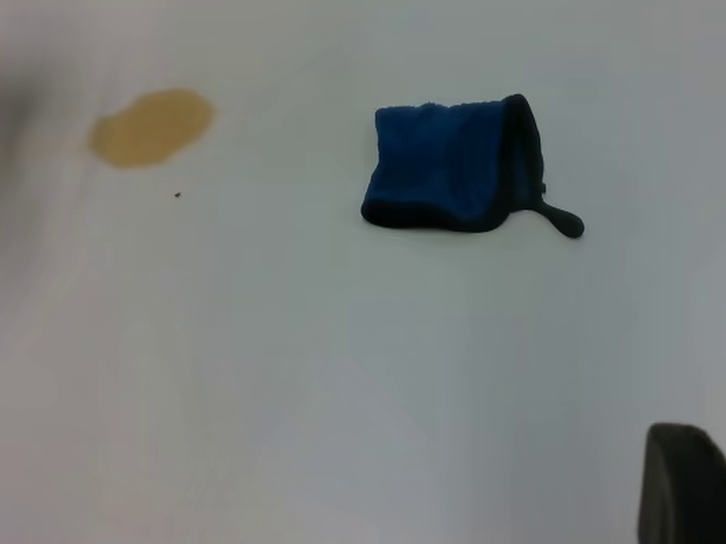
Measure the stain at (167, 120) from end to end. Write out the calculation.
Physical span ≈ 8.9 cm
Edge pixels: (100, 158), (206, 99)
Span in the image = √((206 - 100)² + (158 - 99)²) = 121 px
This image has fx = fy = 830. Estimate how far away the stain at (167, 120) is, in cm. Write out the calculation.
Depth = focal length × physical span / span in the image = 830 × 8.9 / 121 = 61.0 cm
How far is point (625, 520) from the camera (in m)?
0.456
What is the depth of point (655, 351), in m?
0.511
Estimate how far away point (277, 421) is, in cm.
49.2
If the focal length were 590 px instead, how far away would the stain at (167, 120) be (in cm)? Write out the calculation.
Depth = focal length × physical span / span in the image = 590 × 8.9 / 121 = 43.4 cm
